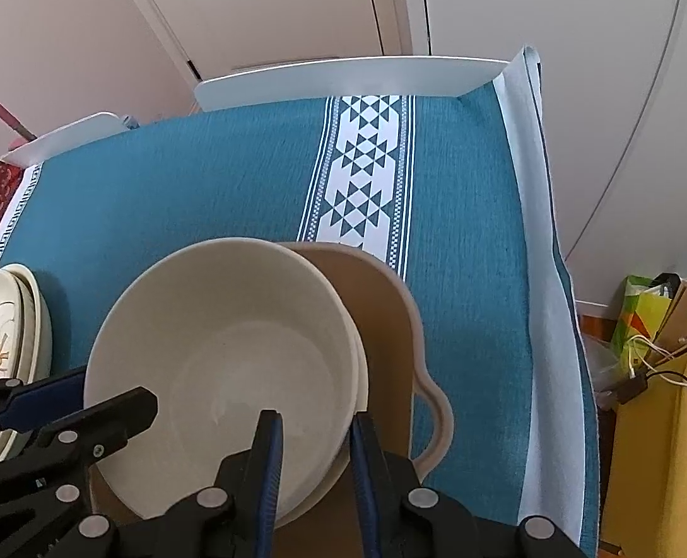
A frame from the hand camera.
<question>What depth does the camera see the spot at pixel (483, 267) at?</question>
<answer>222 millimeters</answer>
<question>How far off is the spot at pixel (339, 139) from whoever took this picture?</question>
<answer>290 millimeters</answer>
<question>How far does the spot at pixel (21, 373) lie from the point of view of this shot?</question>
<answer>213 millimeters</answer>
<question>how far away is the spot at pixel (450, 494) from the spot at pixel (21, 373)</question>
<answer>307 millimeters</answer>
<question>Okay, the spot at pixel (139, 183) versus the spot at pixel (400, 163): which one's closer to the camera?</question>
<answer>the spot at pixel (400, 163)</answer>
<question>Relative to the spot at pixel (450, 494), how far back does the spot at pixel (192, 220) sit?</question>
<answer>114 millimeters</answer>
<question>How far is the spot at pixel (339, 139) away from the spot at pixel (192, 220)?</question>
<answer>130 millimeters</answer>
